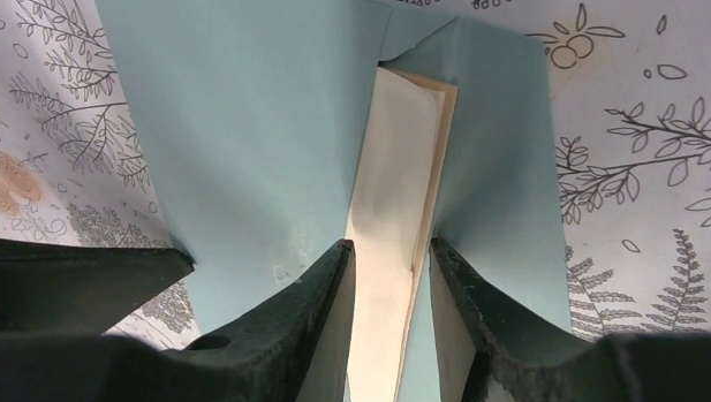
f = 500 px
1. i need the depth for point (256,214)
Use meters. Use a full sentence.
Point (256,214) appears at a camera distance of 0.183 m.
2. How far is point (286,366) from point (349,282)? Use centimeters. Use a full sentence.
In the real scene, point (286,366) and point (349,282) are separated by 6.5 cm, point to point.
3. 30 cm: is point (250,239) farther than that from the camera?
no
